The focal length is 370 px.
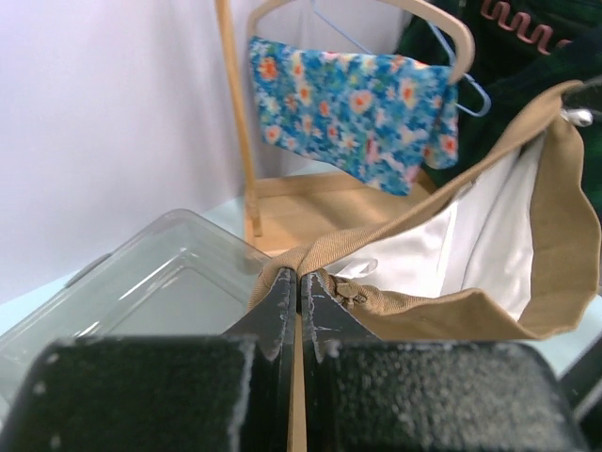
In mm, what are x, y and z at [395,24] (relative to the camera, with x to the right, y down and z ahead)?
(217, -487, 867)

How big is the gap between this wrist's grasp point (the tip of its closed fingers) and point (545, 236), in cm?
23.0

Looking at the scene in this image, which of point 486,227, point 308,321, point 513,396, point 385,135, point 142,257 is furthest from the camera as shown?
point 142,257

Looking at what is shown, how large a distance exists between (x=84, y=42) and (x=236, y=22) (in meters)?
0.253

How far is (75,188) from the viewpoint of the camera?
66.3 cm

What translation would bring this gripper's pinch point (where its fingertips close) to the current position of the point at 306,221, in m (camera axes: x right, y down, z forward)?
(0.006, -0.034, 0.693)

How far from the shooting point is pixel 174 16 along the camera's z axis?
58.9 centimetres

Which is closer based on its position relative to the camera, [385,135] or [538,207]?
[538,207]

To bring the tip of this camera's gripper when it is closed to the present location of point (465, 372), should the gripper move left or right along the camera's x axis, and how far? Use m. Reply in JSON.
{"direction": "right", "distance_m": 0.016}

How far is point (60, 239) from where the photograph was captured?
705 millimetres

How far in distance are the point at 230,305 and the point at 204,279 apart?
0.291ft

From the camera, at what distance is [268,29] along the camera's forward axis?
0.697 meters

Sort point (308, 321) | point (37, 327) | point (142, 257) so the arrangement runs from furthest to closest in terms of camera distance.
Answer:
point (142, 257), point (37, 327), point (308, 321)

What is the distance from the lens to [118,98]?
614 mm

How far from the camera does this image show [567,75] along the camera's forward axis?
52.8 cm

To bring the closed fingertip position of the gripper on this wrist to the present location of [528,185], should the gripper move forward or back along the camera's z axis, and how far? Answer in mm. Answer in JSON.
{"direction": "forward", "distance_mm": 140}

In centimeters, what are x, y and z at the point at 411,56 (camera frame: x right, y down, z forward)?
(24.1, -38.6, 82.1)

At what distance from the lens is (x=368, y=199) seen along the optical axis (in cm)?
89.0

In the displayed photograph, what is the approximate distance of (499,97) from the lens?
64.9 cm

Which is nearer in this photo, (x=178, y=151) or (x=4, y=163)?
(x=4, y=163)

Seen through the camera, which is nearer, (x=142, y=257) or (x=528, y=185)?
(x=528, y=185)

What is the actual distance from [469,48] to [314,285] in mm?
430

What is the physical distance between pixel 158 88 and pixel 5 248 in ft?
1.305

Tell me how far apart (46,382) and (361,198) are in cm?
87.8

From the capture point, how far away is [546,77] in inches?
22.04

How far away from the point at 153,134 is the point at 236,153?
19.1 centimetres

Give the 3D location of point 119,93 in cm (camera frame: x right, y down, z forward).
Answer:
(-30.9, -22.6, 61.1)
